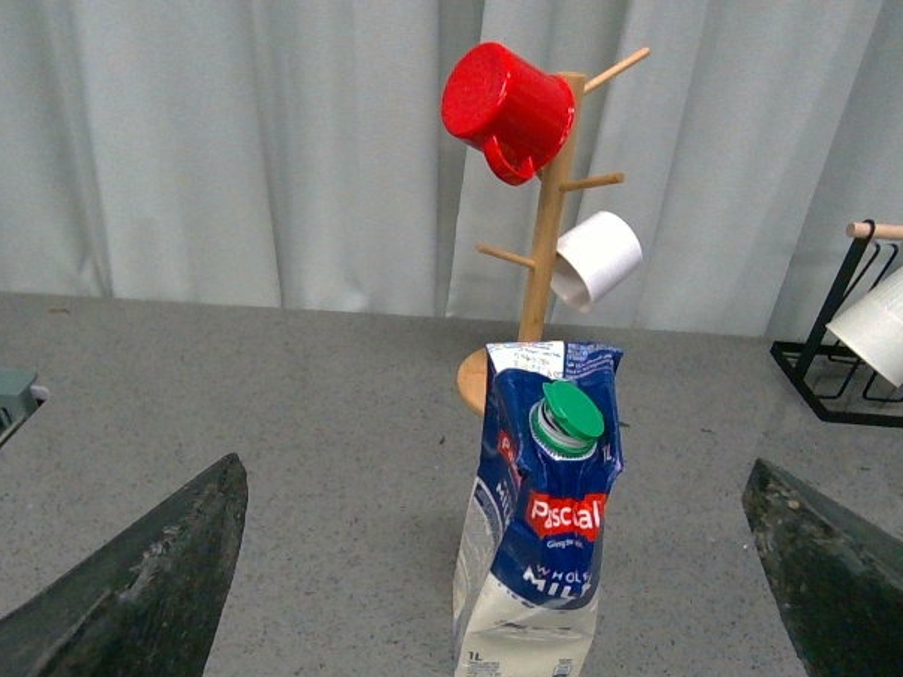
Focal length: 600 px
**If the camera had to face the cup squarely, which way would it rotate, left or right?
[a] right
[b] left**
a

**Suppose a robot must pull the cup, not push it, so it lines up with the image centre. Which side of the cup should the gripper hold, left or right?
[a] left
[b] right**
a

